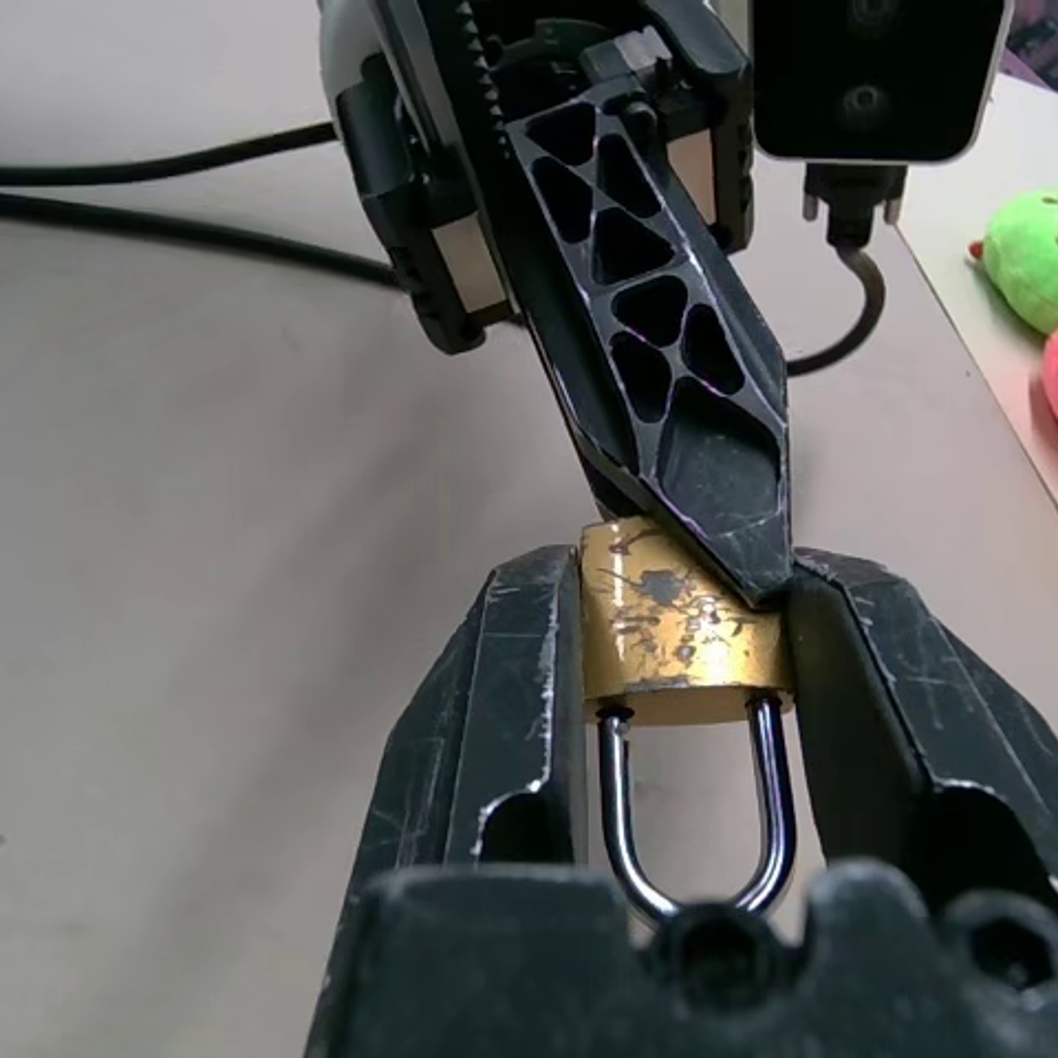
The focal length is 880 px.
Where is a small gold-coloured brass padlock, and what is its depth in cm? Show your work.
Pixel: (677, 651)
Edge pixels: (683, 548), (688, 722)
Span in pixels = √((688 - 683)² + (722 - 548)²) = 174 px
Physical span ≈ 2.0 cm
Depth = focal length × physical span / span in pixels = 880 × 2.0 / 174 = 10.1 cm
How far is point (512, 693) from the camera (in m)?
0.070
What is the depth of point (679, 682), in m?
0.091
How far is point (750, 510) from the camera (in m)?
0.105
